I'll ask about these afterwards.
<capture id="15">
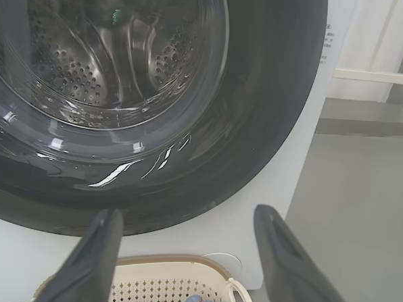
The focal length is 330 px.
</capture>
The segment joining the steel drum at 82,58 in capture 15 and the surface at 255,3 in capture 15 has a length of twenty-one centimetres.
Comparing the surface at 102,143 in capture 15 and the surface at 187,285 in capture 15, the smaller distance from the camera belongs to the surface at 102,143 in capture 15.
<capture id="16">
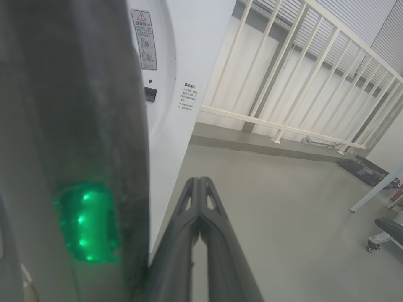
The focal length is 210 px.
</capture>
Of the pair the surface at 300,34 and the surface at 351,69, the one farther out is the surface at 351,69.
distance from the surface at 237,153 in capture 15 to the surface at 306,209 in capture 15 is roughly fifty-six centimetres
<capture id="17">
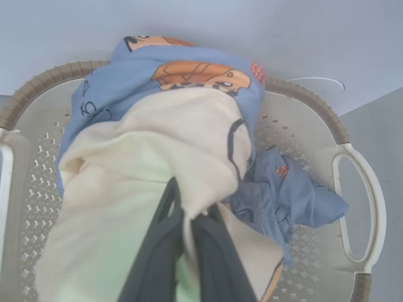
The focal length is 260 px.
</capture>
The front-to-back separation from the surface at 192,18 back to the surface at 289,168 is eight centimetres.
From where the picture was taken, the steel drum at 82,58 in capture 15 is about forty centimetres away.
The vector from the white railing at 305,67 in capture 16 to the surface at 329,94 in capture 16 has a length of thirty-nine centimetres.
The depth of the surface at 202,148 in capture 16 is one hundred thirty-five centimetres.
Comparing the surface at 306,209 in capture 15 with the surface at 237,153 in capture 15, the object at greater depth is the surface at 306,209 in capture 15.
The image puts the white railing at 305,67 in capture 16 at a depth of one hundred forty-four centimetres.
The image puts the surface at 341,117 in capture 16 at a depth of one hundred eighty-five centimetres.
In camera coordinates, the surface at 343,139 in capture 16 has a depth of two hundred one centimetres.
